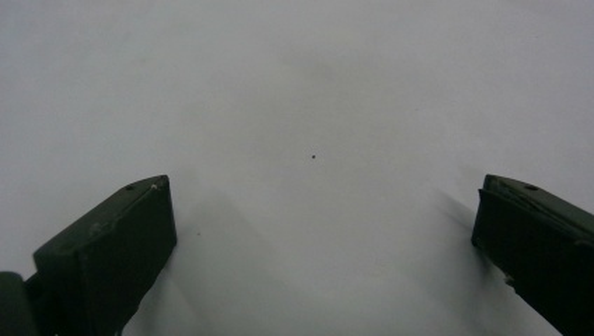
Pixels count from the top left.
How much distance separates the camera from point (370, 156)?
4.3 inches
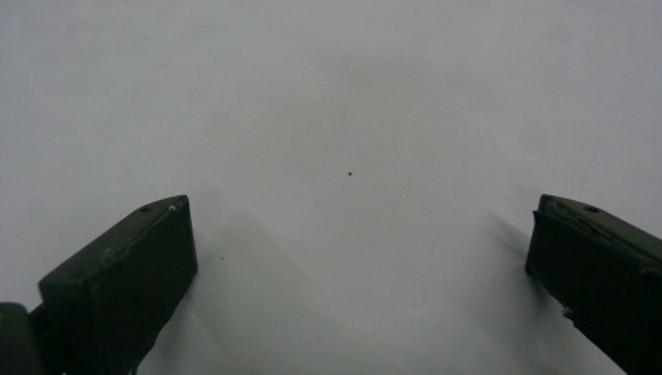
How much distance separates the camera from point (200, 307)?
3.7 inches
